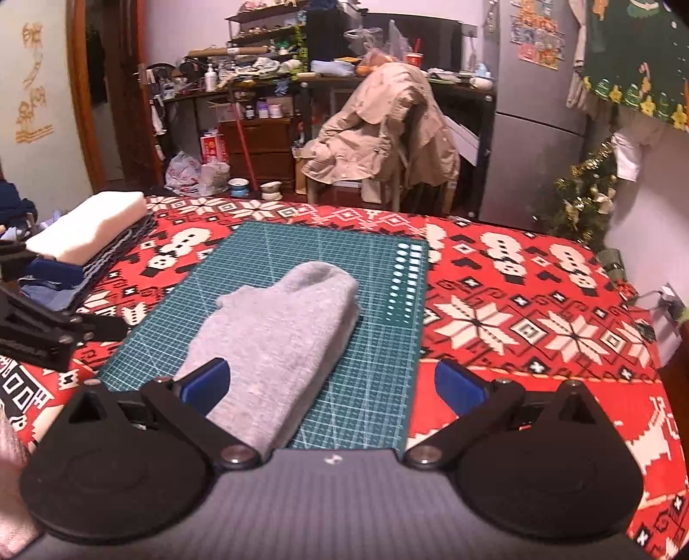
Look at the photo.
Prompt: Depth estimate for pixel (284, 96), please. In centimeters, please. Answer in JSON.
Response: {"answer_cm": 166.0}

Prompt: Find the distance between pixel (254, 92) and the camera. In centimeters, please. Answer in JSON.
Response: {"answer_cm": 170.7}

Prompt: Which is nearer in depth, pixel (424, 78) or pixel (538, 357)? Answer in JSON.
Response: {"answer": "pixel (538, 357)"}

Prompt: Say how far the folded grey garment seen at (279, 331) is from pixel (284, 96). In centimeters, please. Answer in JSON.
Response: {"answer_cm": 183.4}

